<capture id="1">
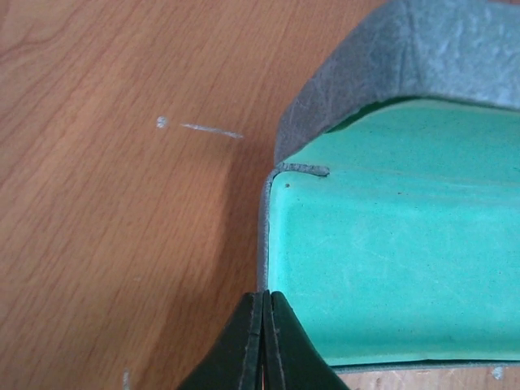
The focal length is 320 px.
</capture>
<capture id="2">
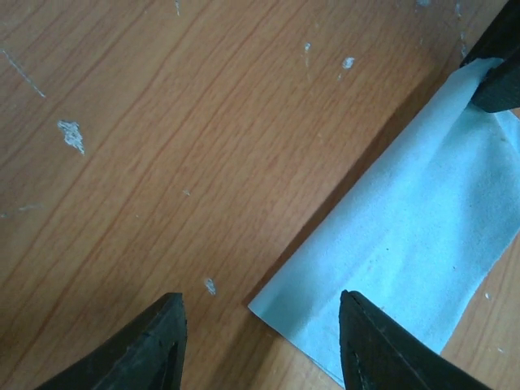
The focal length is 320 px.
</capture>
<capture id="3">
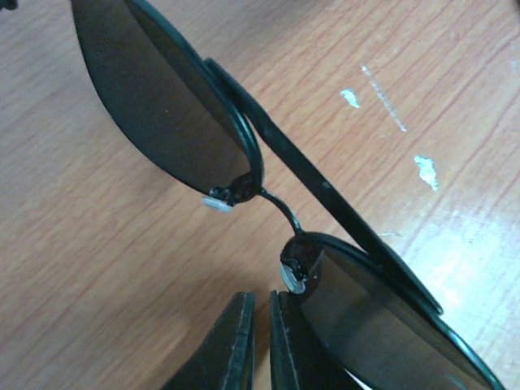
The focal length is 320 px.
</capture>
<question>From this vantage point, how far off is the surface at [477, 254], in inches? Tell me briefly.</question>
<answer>Somewhere near 4.4 in.</answer>
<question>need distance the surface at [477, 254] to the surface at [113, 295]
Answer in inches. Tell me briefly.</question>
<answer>~4.8 in</answer>
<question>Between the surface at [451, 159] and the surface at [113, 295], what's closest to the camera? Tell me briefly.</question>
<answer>Should be the surface at [113, 295].</answer>
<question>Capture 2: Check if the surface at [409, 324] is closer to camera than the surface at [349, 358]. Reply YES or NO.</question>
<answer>NO.</answer>
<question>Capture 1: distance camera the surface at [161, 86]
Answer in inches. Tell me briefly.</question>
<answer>It's about 4.9 in away.</answer>
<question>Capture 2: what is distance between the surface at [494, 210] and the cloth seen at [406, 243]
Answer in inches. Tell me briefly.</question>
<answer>The distance is about 1.6 in.</answer>
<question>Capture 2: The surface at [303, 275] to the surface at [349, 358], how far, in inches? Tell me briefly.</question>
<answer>~1.3 in</answer>
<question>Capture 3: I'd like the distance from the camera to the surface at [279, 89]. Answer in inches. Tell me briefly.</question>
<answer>It's about 4.4 in away.</answer>
